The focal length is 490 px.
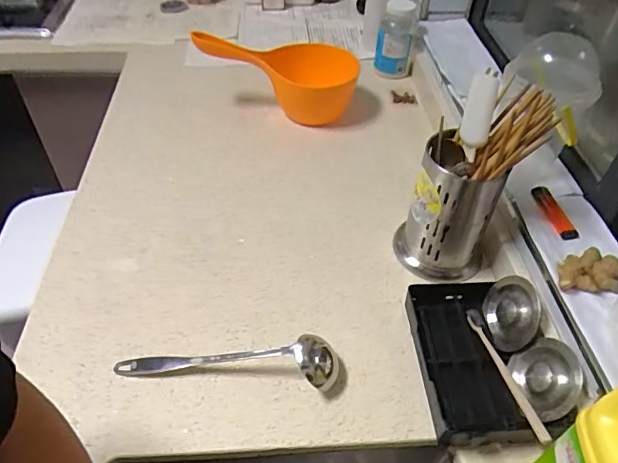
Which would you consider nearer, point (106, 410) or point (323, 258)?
point (106, 410)

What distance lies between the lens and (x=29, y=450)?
0.36 m

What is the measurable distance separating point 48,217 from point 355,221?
0.53 metres

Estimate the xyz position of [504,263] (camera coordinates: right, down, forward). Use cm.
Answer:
(24.9, 4.1, 62.7)

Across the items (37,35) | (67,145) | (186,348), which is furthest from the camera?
(67,145)

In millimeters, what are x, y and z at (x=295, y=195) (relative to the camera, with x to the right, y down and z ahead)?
(-20, -56, 765)

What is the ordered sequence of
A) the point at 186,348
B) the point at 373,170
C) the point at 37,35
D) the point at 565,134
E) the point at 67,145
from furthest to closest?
the point at 67,145
the point at 37,35
the point at 373,170
the point at 565,134
the point at 186,348

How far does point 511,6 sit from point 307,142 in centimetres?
53.3

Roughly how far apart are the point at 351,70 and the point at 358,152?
138 mm

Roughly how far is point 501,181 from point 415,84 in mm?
522

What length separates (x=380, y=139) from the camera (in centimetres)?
87.0

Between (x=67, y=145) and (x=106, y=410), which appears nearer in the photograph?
(x=106, y=410)

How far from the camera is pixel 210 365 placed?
550 mm

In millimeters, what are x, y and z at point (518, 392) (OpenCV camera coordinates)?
(223, 171, 525)

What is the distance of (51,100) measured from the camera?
1.17m

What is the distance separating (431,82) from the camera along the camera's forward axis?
98.0 cm

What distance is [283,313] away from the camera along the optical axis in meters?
0.61

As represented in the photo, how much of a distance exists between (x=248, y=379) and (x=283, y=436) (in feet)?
0.24

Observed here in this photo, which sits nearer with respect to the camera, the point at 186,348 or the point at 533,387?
the point at 533,387

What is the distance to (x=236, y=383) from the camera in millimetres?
542

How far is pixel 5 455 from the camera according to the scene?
355 millimetres

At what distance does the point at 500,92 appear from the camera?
0.56 m

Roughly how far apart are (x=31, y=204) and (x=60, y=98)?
44.7cm
